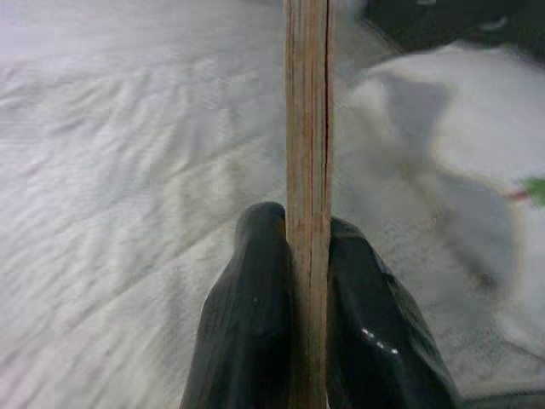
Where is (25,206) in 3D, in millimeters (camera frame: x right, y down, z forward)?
(-263, 5, 364)

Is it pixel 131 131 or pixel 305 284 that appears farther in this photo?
pixel 131 131

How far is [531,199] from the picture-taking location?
0.384 meters

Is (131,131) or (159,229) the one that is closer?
(159,229)

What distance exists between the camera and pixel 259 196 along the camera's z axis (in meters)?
0.457

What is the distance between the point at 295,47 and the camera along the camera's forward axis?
0.075 metres

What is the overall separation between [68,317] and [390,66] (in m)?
0.644

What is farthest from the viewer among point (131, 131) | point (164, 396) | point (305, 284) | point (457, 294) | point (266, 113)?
point (266, 113)

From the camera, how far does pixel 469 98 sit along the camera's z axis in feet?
1.636

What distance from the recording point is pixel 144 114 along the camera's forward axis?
20.88 inches

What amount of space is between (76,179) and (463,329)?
0.480 meters

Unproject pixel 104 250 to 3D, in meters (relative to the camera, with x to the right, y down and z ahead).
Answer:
(-0.170, 0.049, 0.345)

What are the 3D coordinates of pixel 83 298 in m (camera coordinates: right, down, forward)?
(-0.170, 0.087, 0.306)

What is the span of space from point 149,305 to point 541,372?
409 mm

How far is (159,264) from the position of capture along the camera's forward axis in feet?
1.142

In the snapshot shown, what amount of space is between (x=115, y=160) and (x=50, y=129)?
106 mm

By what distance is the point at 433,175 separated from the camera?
488 mm

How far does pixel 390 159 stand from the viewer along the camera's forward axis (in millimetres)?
613

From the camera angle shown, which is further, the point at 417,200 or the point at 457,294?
the point at 417,200

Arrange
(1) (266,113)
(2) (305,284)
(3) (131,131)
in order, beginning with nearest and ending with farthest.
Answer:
(2) (305,284), (3) (131,131), (1) (266,113)

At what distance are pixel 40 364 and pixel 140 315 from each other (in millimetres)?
78

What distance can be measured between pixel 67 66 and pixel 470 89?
2.146 ft

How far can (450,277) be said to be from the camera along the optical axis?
0.437m
